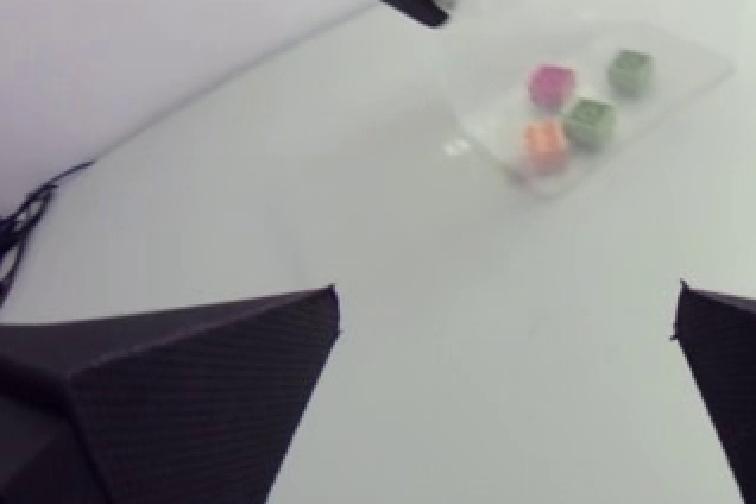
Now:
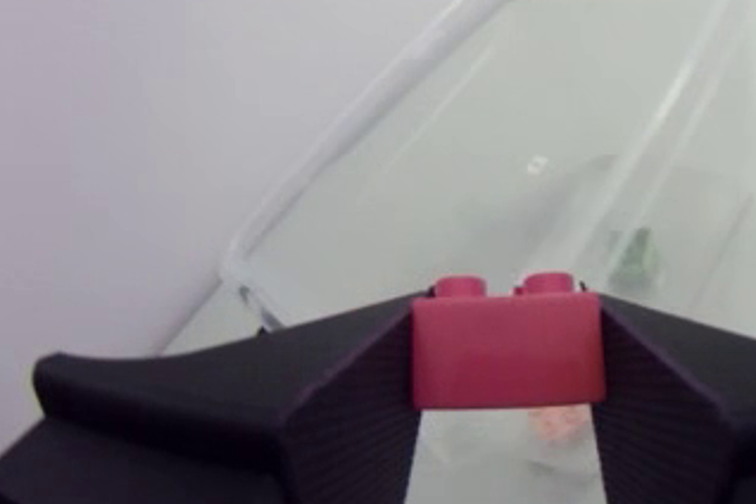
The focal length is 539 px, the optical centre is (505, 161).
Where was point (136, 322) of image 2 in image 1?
[215, 50]
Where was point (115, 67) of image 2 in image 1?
out of view
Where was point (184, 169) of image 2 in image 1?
out of view
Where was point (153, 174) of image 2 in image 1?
out of view
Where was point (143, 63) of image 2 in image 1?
out of view
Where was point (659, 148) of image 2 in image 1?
out of view
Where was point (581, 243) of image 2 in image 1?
out of view
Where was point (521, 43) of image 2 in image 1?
out of view
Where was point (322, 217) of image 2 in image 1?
out of view
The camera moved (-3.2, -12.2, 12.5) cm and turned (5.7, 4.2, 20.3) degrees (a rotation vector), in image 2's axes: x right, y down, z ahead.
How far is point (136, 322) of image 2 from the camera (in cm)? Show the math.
In image 1: (215, 50)
Lens distortion: too large to triangulate
Estimated depth ≈ 50.1 cm
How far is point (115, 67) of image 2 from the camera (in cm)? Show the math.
In image 1: out of view, so can't triangulate
Estimated depth ≈ 43.1 cm
